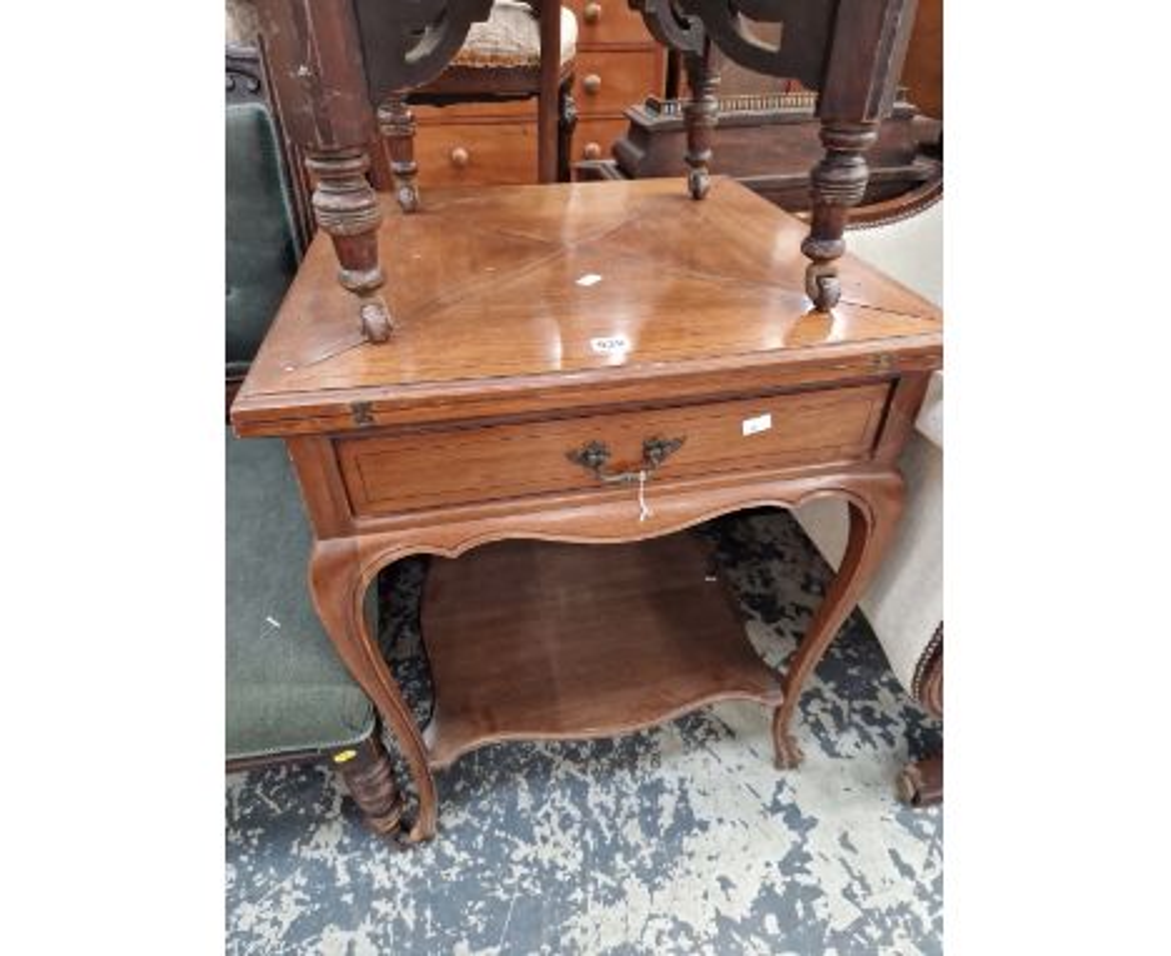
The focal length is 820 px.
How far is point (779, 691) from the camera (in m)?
0.933
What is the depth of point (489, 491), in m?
0.648
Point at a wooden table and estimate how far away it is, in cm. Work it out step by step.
Position in the image: (584, 449)
Opposite edges: (314, 549), (939, 324)
Apparent size = sqrt((939 - 314)^2 + (549 - 324)^2) = 664 px
Real size: about 55.4 cm
Distance = focal length * real size / apparent size = 820 * 55.4 / 664 = 68.4 cm
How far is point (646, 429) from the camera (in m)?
0.642
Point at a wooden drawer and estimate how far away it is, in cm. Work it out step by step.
Position in the image: (621, 434)
Opposite edges: (346, 479), (876, 419)
Apparent size = sqrt((876 - 346)^2 + (479 - 419)^2) = 533 px
Real size: about 42.0 cm
Distance = focal length * real size / apparent size = 820 * 42.0 / 533 = 64.6 cm
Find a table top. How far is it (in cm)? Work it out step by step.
Position in the image: (569, 304)
Opposite edges: (268, 334), (929, 304)
Apparent size = sqrt((929 - 268)^2 + (334 - 304)^2) = 662 px
Real size: about 54.5 cm
Distance = focal length * real size / apparent size = 820 * 54.5 / 662 = 67.5 cm
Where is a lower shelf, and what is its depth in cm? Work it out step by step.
Position in the image: (579, 641)
Opposite edges: (429, 654), (741, 631)
Apparent size = sqrt((741 - 429)^2 + (654 - 631)^2) = 313 px
Real size: about 37.8 cm
Distance = focal length * real size / apparent size = 820 * 37.8 / 313 = 99.0 cm
